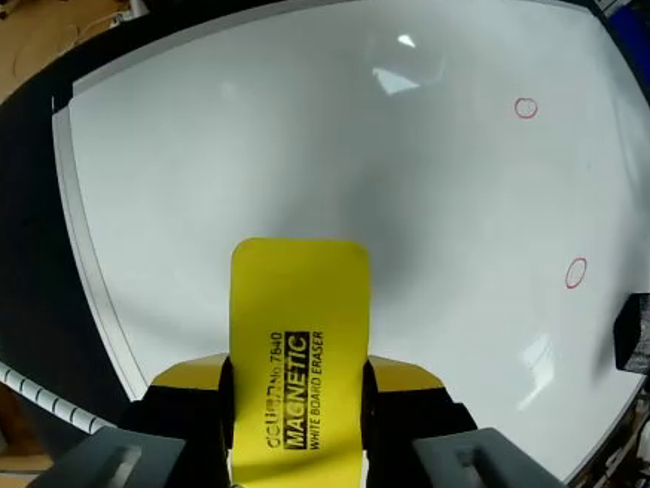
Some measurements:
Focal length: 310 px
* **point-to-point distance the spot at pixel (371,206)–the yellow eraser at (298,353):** 12.2 centimetres
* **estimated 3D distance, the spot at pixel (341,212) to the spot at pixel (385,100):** 9.0 centimetres
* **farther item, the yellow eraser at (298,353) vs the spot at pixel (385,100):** the spot at pixel (385,100)
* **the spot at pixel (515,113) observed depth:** 22.6 centimetres
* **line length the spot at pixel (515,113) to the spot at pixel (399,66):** 11.7 centimetres
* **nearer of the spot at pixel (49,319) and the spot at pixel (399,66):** the spot at pixel (49,319)
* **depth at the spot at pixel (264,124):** 18.7 centimetres
